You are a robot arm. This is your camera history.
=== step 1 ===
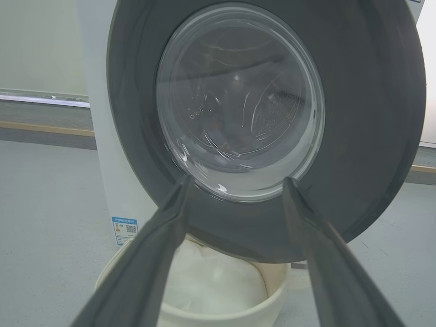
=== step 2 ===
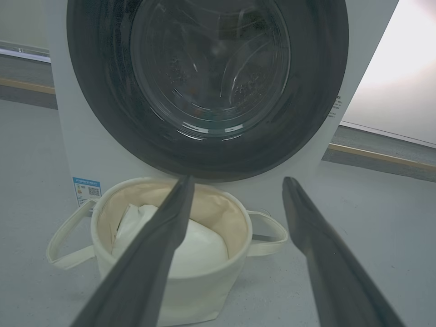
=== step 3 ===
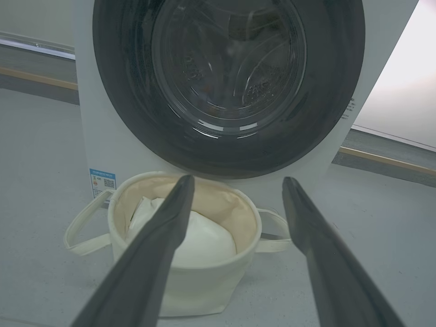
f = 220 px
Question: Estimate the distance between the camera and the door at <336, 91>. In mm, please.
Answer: 408 mm.

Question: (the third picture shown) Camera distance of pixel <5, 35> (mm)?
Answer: Roughly 1256 mm.

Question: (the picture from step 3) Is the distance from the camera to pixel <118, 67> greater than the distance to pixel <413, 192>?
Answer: no

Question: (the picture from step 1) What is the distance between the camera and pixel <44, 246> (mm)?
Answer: 728 mm, roughly.

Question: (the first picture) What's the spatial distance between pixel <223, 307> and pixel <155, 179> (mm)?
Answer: Just about 310 mm.

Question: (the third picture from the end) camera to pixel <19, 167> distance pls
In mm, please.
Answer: Around 1110 mm.

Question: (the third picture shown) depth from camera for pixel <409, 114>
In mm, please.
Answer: The depth is 1353 mm.

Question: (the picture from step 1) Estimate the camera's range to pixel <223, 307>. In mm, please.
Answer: Roughly 479 mm.

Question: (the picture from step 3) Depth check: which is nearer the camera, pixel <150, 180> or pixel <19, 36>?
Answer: Closer: pixel <150, 180>

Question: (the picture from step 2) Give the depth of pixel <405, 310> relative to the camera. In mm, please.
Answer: Maybe 573 mm.

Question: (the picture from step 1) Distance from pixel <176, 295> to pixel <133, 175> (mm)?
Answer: Roughly 285 mm.

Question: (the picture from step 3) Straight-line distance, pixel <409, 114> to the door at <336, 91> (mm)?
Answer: Around 1434 mm.

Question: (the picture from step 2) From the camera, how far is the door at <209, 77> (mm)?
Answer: Roughly 478 mm from the viewpoint.

